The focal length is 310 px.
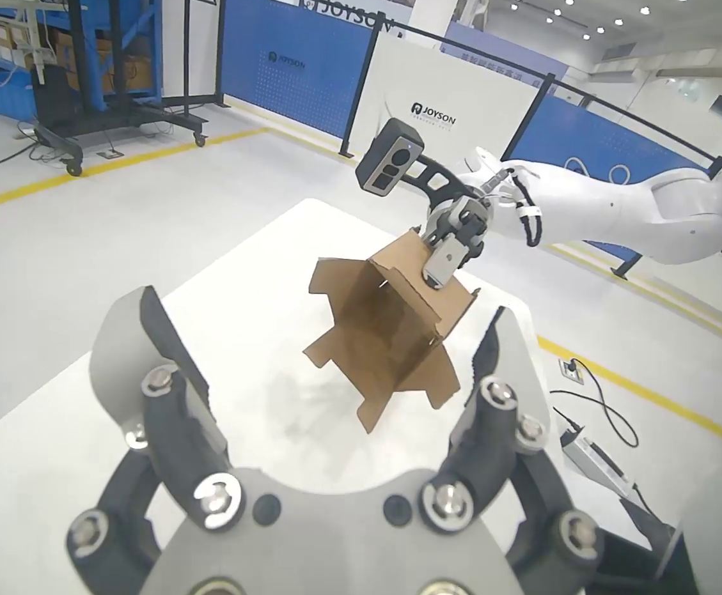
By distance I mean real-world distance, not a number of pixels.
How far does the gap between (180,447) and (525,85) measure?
10.359ft

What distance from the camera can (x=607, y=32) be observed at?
4653 mm

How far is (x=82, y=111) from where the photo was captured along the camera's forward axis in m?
1.708

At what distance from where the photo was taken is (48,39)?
163.1 cm

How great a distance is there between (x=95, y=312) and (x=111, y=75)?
220.5 centimetres

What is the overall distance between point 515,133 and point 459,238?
9.649ft

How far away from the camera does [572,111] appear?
2.403 meters

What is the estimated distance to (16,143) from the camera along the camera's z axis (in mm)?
1557

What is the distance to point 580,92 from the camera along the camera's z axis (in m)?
2.404

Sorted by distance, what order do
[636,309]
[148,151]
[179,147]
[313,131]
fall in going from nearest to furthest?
[148,151], [179,147], [636,309], [313,131]

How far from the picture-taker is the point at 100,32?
181.0cm

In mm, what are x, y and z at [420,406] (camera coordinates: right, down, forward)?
(79, 146, 416)

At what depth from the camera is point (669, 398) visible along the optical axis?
68.71 inches

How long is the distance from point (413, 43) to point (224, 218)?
2216 millimetres

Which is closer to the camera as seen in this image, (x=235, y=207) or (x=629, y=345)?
(x=235, y=207)

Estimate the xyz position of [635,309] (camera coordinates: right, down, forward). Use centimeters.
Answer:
(220.6, 9.2, 250.1)

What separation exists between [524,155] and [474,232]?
3003mm

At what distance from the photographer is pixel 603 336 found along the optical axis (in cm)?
202.5

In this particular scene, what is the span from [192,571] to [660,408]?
2373mm

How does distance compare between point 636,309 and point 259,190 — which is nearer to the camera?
point 259,190

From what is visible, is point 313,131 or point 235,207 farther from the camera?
point 313,131

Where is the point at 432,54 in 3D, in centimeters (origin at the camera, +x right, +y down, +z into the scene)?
(59.0, -198.2, 244.6)

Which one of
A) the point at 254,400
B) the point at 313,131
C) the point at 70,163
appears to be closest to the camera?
the point at 254,400
